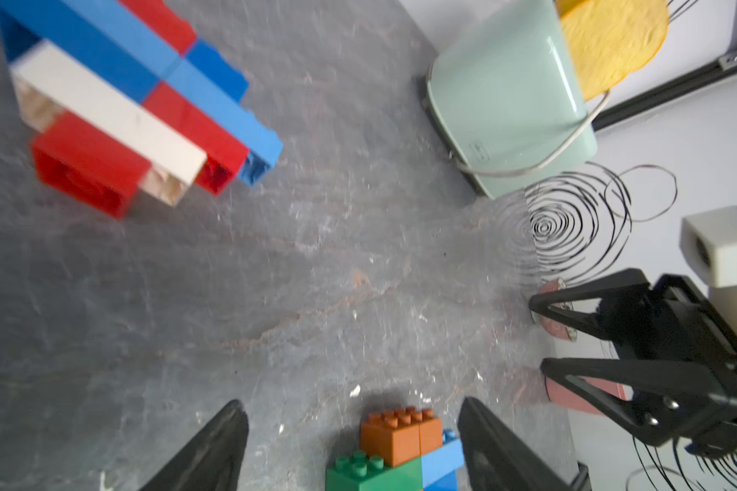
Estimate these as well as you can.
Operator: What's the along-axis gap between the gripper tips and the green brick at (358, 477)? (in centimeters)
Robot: 3
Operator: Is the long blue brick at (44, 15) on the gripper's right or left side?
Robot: left
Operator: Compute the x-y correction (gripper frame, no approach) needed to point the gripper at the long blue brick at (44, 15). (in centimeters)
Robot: left 12 and up 12
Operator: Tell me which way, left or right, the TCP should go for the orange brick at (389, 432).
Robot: right
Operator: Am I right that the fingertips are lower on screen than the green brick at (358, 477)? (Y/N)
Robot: N.
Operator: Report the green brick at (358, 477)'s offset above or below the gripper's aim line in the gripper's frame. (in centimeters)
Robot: down 10
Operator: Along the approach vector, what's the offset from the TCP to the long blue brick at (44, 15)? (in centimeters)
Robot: 7
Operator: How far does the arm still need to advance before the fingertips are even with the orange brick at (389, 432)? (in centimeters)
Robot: 6
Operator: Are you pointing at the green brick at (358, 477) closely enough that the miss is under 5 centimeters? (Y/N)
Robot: N.
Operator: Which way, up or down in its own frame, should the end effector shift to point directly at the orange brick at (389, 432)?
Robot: down
